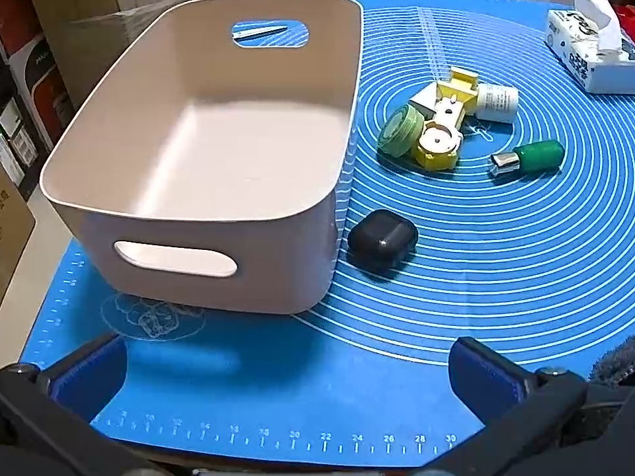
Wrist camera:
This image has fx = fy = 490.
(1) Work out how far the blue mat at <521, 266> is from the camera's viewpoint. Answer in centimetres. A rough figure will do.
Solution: Approximately 35 centimetres.
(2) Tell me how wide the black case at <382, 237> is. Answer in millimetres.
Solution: It's about 46 millimetres across.
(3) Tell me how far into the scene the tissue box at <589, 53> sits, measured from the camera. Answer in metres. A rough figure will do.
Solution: About 0.48 metres from the camera.
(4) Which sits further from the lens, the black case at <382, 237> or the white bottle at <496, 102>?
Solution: It would be the white bottle.
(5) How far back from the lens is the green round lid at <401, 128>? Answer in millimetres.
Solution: Close to 411 millimetres.
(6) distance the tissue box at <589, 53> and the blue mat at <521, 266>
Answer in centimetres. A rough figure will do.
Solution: roughly 31 centimetres
